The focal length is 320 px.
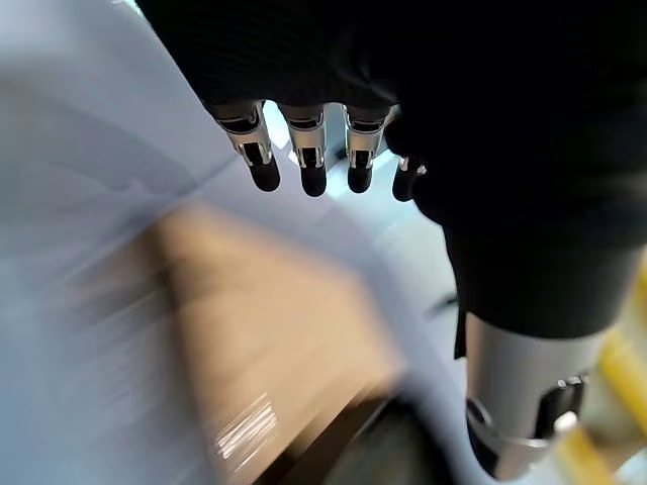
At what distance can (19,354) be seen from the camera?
0.311ft

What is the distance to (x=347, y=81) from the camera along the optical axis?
0.071 meters

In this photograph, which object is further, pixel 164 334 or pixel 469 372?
pixel 164 334

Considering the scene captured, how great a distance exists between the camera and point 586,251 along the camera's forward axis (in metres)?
0.051

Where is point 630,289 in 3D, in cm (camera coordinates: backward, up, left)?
(-5.7, -0.5, -5.5)

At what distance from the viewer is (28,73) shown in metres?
0.120

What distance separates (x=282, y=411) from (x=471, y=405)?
0.098 meters

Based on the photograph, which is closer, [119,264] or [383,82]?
[383,82]

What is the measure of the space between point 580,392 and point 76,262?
0.508 feet

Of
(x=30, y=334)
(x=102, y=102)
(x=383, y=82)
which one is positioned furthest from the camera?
(x=102, y=102)

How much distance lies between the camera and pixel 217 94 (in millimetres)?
82

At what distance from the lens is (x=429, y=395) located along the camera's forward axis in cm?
25.3

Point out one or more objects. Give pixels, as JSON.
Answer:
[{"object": "cardboard box", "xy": [274, 333]}]

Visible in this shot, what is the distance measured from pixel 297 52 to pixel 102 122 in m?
0.122

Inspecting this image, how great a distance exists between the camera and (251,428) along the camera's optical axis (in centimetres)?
13.8

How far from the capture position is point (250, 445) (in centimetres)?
13.5

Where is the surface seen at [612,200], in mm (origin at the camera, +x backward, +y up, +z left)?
(-48, 9, -43)

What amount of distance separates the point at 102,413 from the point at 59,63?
141 millimetres
